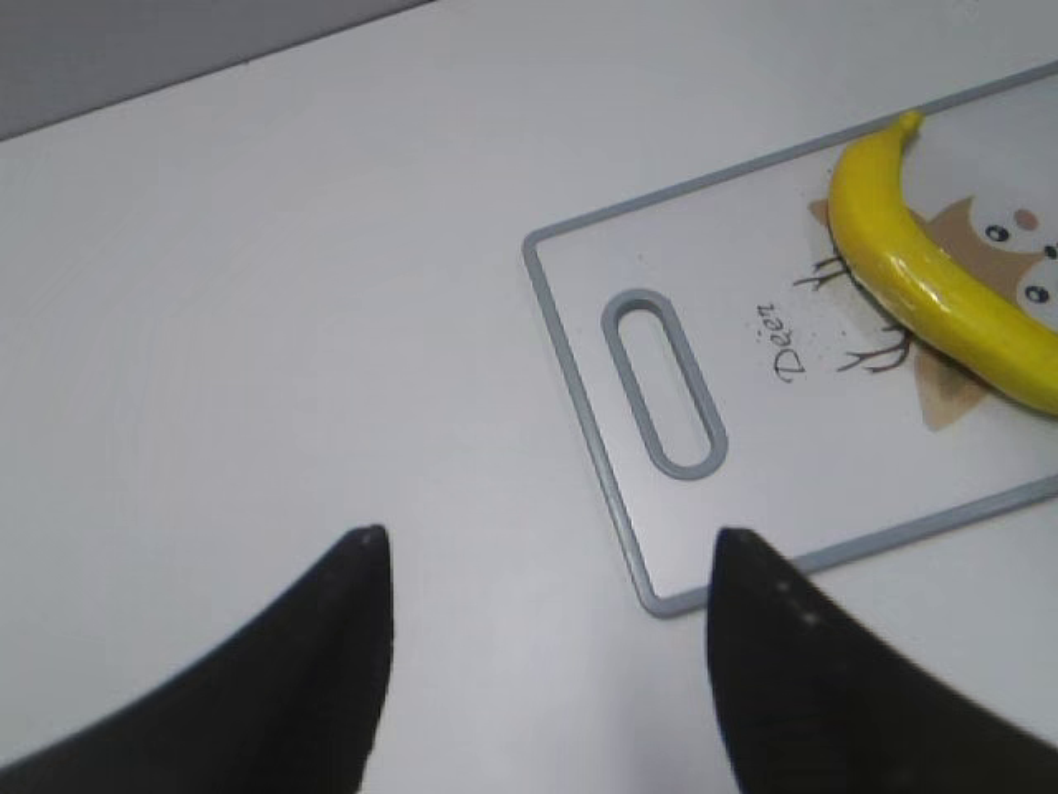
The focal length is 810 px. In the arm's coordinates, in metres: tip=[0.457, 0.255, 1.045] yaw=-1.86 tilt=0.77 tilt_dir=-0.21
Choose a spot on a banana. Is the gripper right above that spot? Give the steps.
Banana: at (923, 288)
Where the gripper would land: (583, 682)
Gap right in the picture ≈ 0.164 m
Gap up in the picture ≈ 0.173 m
Picture right, in the arm's axes = (cos(yaw), sin(yaw)) = (cos(-1.86), sin(-1.86)) = (-0.285, -0.958)
Picture up, in the arm's axes = (-sin(yaw), cos(yaw)) = (0.958, -0.285)
Move = gap right · picture right + gap up · picture up = 0.164 · (-0.285, -0.958) + 0.173 · (0.958, -0.285) = (0.119, -0.206) m
New position = tip + move = (0.457, 0.255) + (0.119, -0.206) = (0.576, 0.049) m
Distance to move = √(0.119² + (-0.206)²) = 0.238 m
Lined up (within 0.02 m)? 0.238 ≥ 0.02, so no
